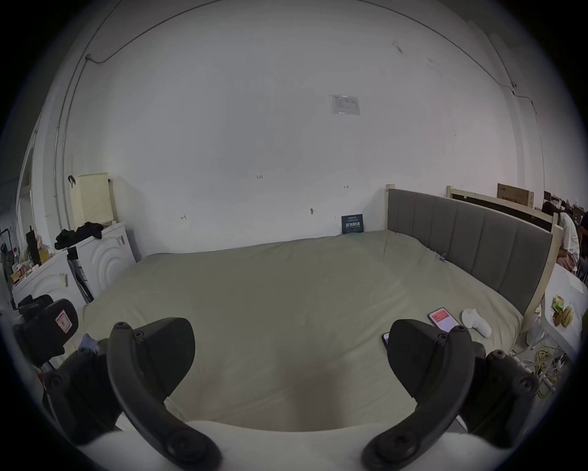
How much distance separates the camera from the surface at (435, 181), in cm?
123.8 cm

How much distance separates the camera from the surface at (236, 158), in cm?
108.6 cm

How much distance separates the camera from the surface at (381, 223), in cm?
131.2 cm

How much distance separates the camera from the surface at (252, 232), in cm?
124.6 cm

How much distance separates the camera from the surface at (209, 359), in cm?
36.1 cm

